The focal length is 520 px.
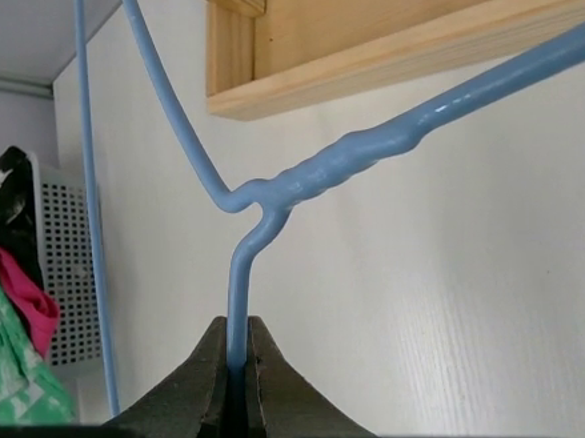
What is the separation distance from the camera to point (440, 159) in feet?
1.235

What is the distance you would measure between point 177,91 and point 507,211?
1.360ft

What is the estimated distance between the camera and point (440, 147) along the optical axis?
37.7 centimetres

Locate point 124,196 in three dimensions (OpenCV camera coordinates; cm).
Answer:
(-23.2, -3.1, 71.0)

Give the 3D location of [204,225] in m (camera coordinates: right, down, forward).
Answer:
(-0.098, 0.008, 0.573)

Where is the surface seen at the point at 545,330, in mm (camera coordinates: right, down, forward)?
(152, 68, 321)

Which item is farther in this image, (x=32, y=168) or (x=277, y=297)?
(x=32, y=168)

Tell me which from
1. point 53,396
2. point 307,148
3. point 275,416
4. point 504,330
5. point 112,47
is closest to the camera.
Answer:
point 275,416

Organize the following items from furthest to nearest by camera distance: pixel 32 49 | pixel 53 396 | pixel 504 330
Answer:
pixel 32 49, pixel 53 396, pixel 504 330

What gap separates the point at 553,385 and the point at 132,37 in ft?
2.107

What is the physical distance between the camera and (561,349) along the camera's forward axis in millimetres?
314

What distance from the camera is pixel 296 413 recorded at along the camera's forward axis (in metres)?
0.080

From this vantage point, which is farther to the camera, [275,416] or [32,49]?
[32,49]

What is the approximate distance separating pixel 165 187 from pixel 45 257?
0.663 ft

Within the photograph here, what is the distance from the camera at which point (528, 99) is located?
1.101ft

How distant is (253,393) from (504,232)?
0.290 m

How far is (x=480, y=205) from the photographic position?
0.354 metres

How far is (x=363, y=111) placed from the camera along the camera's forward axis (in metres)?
0.426

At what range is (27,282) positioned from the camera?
0.602m

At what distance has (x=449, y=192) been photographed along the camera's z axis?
14.57 inches

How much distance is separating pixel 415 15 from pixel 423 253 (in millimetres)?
171

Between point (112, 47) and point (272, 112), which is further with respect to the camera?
point (112, 47)

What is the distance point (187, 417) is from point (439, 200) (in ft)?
1.063
